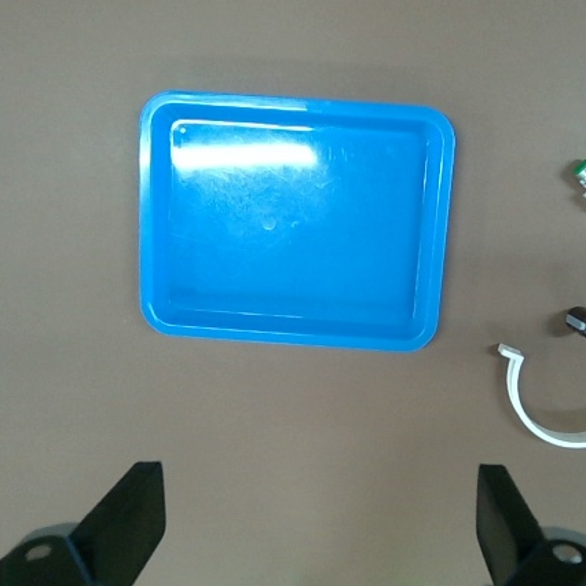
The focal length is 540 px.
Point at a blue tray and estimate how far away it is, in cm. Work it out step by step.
Location: (292, 215)
Opposite edges: (141, 210), (446, 231)
Size in pixels = √((446 − 141)² + (231 − 210)²) = 306 px
Actual size ≈ 33.3 cm
Distance = focal length × actual size ÷ size in pixels = 540 × 33.3 ÷ 306 = 58.8 cm
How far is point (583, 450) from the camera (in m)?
0.646
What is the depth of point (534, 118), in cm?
57.5
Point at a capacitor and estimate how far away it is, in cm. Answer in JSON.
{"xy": [583, 321], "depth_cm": 57.6}
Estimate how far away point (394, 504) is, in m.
0.665
